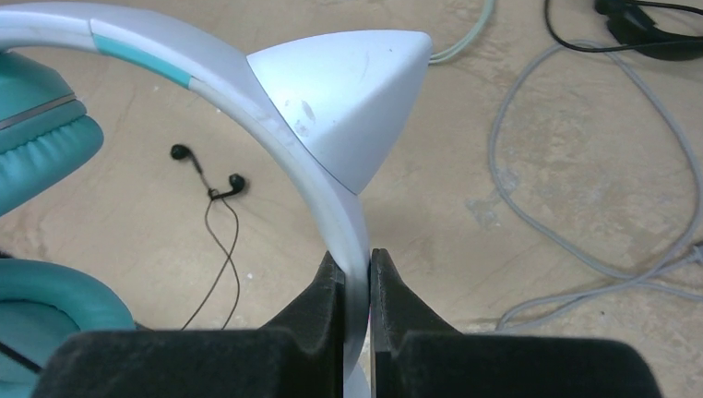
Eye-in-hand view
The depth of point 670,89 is 13 inches.
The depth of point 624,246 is 13 inches.
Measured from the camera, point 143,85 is 16 inches away.
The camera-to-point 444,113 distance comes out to 14 inches.
